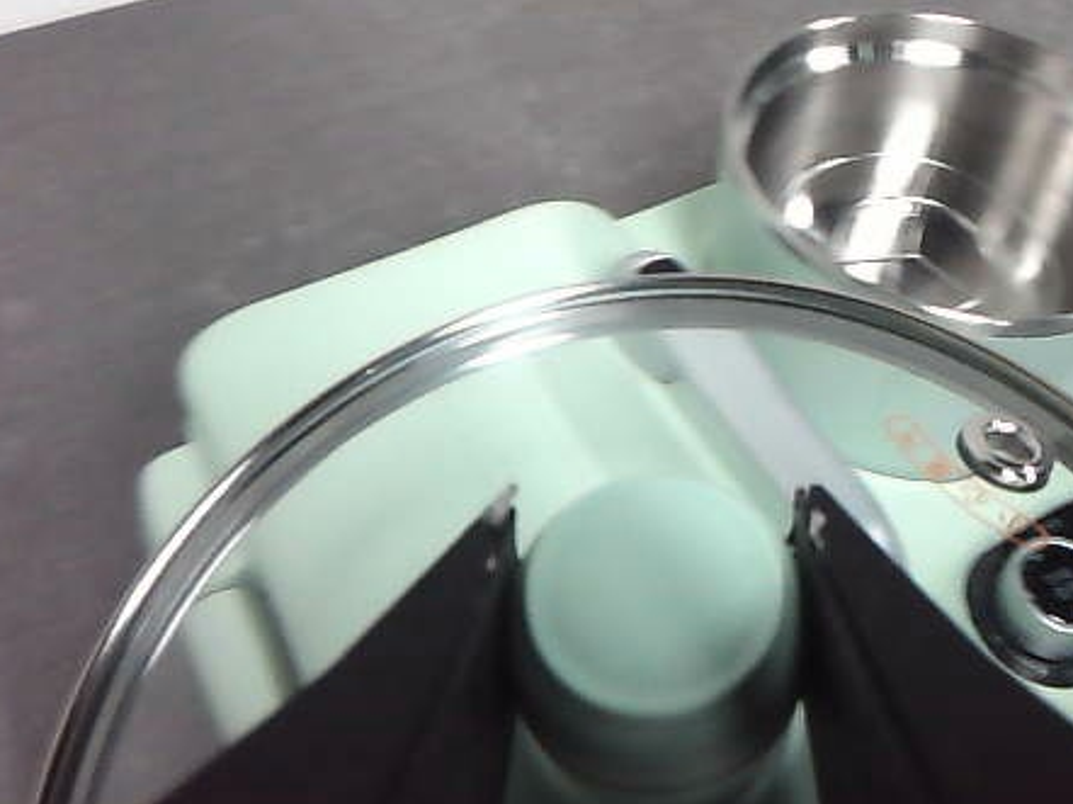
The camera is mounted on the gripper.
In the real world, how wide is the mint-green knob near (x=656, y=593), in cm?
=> The mint-green knob near (x=656, y=593): about 2.7 centimetres.
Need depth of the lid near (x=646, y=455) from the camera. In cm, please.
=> The lid near (x=646, y=455) sits about 35.0 centimetres away.
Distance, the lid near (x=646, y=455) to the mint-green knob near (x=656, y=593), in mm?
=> That's roughly 244 millimetres.
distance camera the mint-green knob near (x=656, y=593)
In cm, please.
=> It's 10.8 centimetres away.
